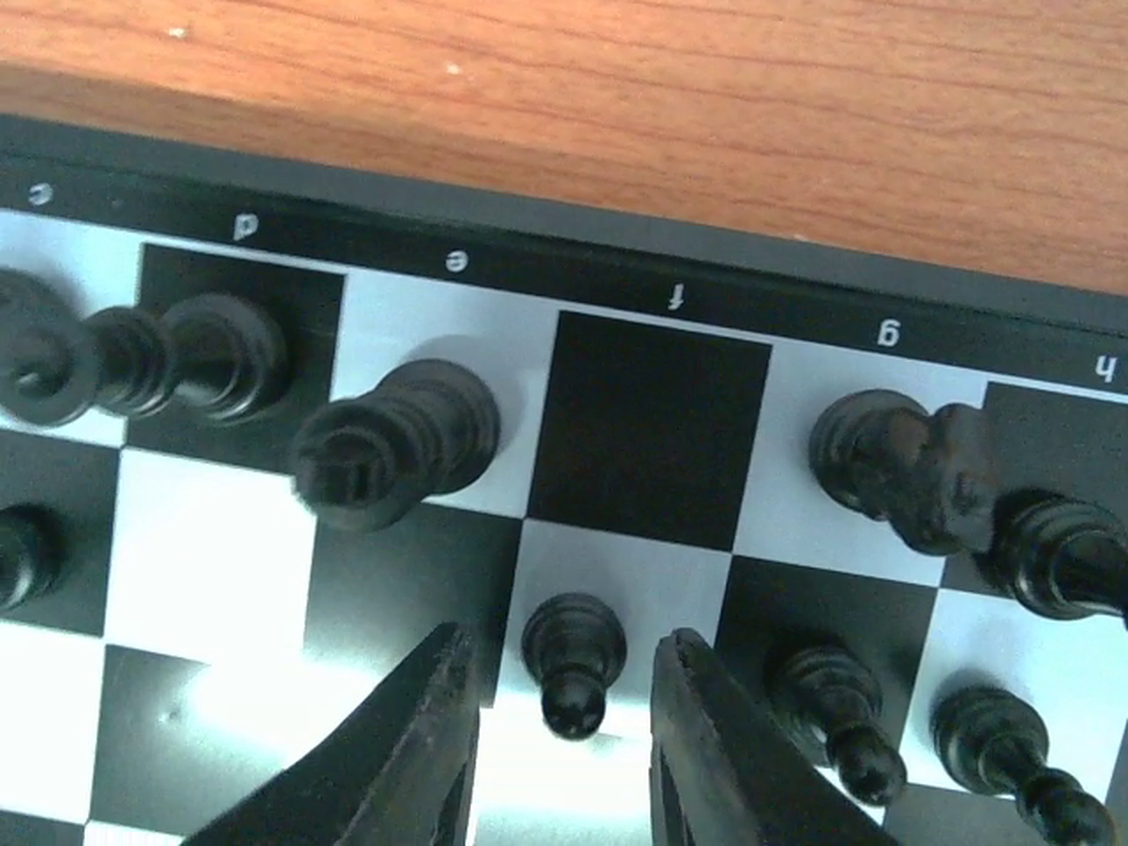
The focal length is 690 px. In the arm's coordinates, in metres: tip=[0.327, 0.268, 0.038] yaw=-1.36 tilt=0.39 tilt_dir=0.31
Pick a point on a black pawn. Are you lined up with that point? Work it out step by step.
Black pawn: at (573, 642)
Where the gripper would land: (574, 654)
Error right in the image ≈ -0.001 m
Error up in the image ≈ 0.002 m
Image right, in the arm's axes = (cos(yaw), sin(yaw)) = (cos(-1.36), sin(-1.36)) = (0.209, -0.978)
Image up, in the arm's axes = (-sin(yaw), cos(yaw)) = (0.978, 0.209)
Move = error right · image right + error up · image up = -0.001 · (0.209, -0.978) + 0.002 · (0.978, 0.209) = (0.002, 0.001) m
Target = tip + move = (0.327, 0.268) + (0.002, 0.001) = (0.329, 0.269) m
Length of the move = √(0.002² + 0.001²) = 0.002 m
Lined up (within 0.02 m)? 0.002 < 0.02, so yes
